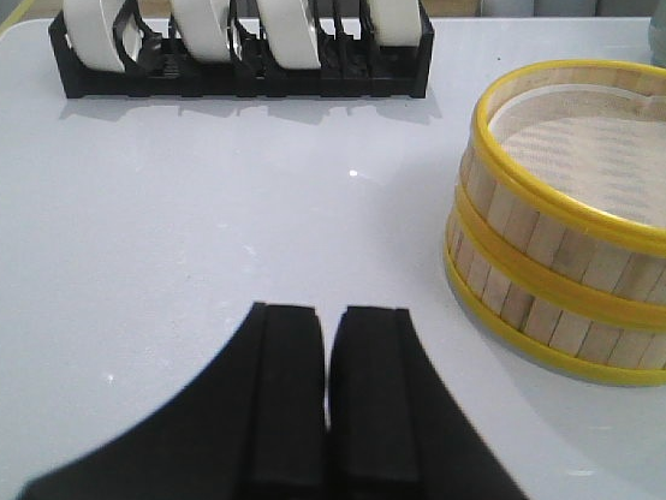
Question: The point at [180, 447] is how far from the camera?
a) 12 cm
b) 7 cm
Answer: b

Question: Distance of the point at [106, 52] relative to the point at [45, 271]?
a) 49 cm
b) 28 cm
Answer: b

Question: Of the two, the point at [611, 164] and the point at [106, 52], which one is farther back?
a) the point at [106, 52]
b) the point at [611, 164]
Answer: a

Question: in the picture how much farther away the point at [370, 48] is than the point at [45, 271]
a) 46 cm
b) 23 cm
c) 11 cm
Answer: b

